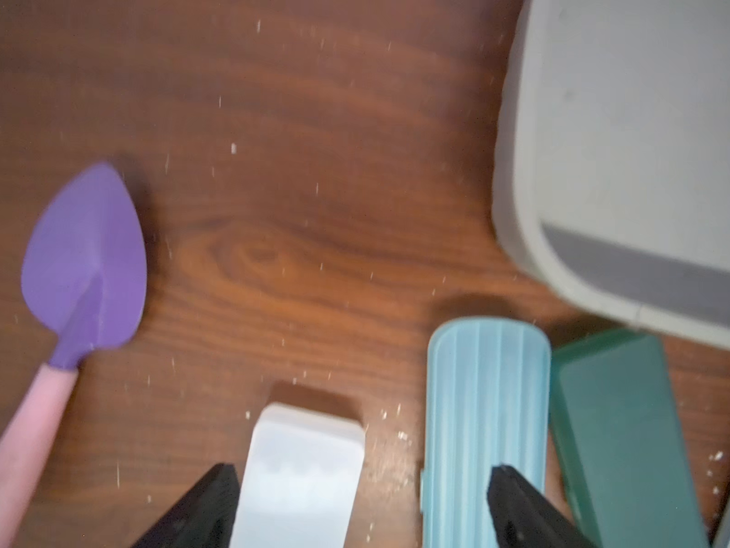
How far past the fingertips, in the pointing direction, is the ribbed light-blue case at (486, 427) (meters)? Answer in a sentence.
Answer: The approach-axis offset between the TCP and the ribbed light-blue case at (486, 427) is 0.076 meters.
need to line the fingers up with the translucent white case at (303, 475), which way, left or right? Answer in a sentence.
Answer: Relative to my fingers, the translucent white case at (303, 475) is on my left.
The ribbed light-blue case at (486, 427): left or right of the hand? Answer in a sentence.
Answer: From the hand's current position, the ribbed light-blue case at (486, 427) is to the right.
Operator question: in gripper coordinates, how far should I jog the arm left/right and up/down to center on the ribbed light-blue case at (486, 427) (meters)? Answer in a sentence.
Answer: It's 0.079 meters to the right and 0.074 meters down in the gripper's frame.
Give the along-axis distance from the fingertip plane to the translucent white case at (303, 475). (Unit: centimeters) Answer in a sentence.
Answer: In the gripper's forward direction, the gap from the tips to the translucent white case at (303, 475) measures 5.6 centimeters.
